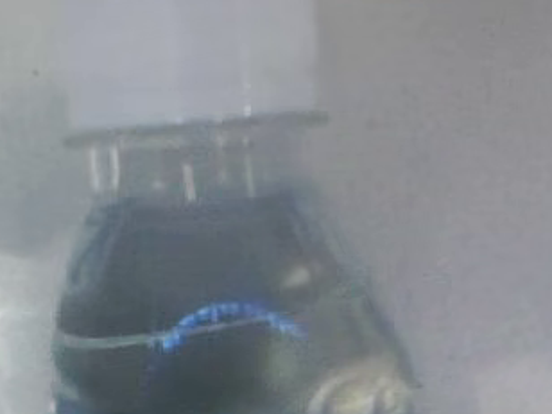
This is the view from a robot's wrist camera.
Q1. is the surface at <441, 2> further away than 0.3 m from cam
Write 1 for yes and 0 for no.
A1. 0

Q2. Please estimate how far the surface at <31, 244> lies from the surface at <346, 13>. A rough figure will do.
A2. 0.06 m

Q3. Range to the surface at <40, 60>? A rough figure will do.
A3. 0.14 m

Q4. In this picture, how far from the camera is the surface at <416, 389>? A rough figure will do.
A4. 0.15 m

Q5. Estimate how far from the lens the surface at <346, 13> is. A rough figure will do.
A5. 0.14 m

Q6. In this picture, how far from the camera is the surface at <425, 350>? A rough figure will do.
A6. 0.15 m

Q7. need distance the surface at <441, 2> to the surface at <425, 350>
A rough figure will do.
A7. 0.06 m

